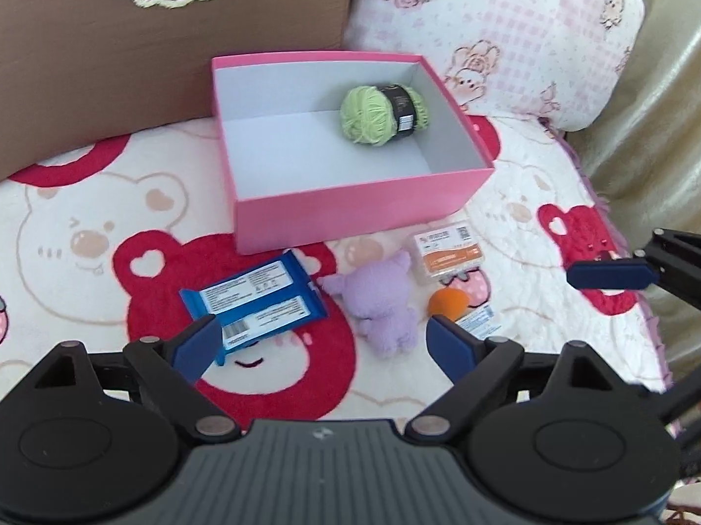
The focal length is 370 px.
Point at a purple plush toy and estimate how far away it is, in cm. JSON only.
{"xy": [375, 293], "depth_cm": 36.1}
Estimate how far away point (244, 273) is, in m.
0.365
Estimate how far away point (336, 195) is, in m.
0.323
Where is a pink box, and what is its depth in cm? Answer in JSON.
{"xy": [285, 113], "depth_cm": 48.6}
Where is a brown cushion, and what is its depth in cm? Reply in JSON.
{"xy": [45, 58], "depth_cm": 29.2}
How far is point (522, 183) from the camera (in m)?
0.517
